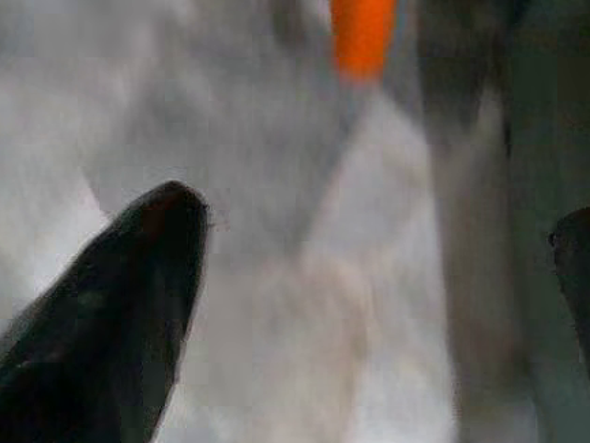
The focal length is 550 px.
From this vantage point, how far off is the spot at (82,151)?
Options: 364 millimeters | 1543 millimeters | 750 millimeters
750 millimeters
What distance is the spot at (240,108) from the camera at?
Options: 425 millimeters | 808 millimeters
808 millimeters
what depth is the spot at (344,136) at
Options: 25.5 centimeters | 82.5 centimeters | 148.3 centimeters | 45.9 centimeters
82.5 centimeters
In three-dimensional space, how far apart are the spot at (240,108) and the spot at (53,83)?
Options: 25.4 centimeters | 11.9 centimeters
25.4 centimeters
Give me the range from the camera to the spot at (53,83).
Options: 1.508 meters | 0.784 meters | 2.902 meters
0.784 meters
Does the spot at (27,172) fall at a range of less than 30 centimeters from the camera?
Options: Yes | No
No
